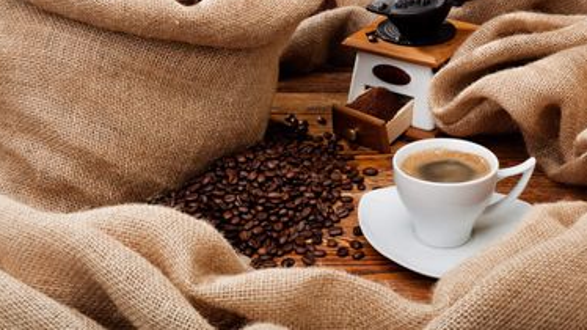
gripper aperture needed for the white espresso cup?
Approx. 0.3 feet.
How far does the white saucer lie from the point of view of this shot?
Approx. 4.1 feet.
